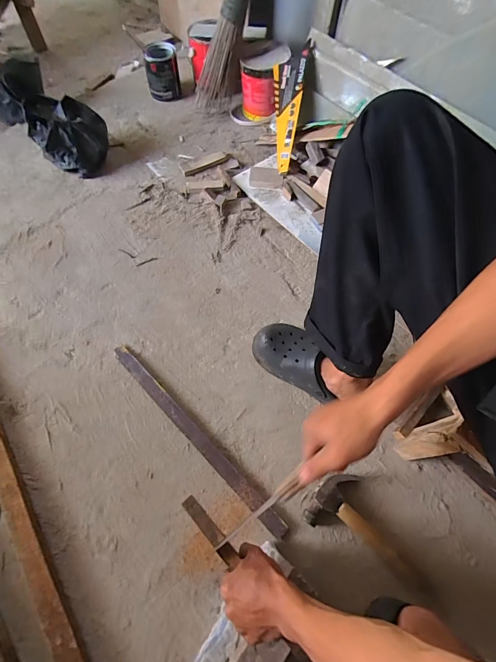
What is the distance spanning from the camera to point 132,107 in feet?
3.546

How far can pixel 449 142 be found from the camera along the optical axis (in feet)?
1.136

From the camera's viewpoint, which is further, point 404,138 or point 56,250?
point 56,250

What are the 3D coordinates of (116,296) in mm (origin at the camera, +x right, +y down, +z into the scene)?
(-321, -85, 796)

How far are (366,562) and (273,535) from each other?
0.546ft

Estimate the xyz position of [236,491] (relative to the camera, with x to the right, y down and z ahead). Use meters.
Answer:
(-0.021, 0.300, 0.611)

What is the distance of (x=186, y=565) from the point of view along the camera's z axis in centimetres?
57.0

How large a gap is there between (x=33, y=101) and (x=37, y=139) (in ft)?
0.338

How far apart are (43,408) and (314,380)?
22.18 inches

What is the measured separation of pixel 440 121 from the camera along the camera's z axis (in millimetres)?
348

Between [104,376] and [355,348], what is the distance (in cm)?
52.4

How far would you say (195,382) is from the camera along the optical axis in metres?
0.708

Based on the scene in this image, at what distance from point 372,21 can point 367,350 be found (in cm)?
90.6

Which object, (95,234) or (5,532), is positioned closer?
(5,532)

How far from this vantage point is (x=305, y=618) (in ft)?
1.156

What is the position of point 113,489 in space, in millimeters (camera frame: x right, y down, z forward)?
(-255, 300, 618)

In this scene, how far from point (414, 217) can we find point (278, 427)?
18.13 inches

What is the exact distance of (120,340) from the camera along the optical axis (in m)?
0.747

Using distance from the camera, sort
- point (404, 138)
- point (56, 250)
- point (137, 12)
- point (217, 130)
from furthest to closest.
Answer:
point (137, 12) → point (217, 130) → point (56, 250) → point (404, 138)

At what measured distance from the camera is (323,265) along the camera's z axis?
0.544 metres

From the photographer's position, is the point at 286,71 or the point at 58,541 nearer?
the point at 58,541

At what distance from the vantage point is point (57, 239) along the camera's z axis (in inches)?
33.70

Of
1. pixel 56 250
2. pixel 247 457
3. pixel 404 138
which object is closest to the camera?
pixel 404 138
